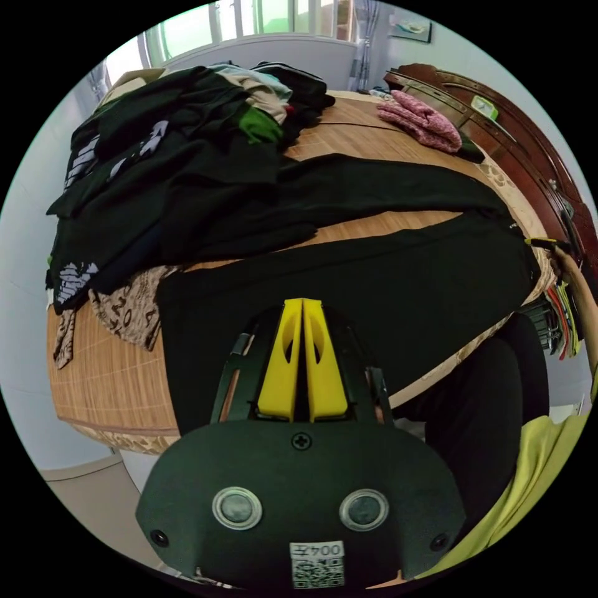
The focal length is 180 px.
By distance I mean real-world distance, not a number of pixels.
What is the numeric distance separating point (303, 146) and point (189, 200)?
0.352 m

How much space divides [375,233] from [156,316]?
0.369 meters

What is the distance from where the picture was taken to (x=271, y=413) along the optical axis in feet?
0.195

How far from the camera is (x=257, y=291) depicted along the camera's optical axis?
219 millimetres

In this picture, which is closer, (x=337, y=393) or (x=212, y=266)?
(x=337, y=393)

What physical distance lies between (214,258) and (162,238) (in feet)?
0.283

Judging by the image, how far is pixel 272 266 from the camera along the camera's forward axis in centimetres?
23.1

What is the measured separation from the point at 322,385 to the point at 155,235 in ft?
0.927

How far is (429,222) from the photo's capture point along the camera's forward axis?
27.6 centimetres

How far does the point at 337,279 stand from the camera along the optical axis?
227 mm

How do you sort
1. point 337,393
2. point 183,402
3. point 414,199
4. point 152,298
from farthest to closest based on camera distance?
point 414,199, point 152,298, point 183,402, point 337,393

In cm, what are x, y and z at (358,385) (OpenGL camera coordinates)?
(2.5, -3.5, -6.8)

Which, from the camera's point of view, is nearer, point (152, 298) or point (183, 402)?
point (183, 402)

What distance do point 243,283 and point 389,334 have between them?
0.661 ft

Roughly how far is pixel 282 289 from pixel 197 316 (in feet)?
0.393

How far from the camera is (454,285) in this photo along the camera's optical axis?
227 millimetres

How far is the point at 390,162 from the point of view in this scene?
1.085 feet

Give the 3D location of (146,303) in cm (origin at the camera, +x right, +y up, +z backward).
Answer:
(-24.9, 0.2, -21.7)

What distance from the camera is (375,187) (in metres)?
0.284

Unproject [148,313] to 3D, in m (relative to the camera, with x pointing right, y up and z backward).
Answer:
(-0.237, -0.014, -0.211)

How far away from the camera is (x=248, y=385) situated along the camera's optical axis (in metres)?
0.067

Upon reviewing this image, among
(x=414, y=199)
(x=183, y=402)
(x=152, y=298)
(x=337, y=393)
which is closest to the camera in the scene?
(x=337, y=393)

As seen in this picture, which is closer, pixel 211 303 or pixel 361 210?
pixel 211 303
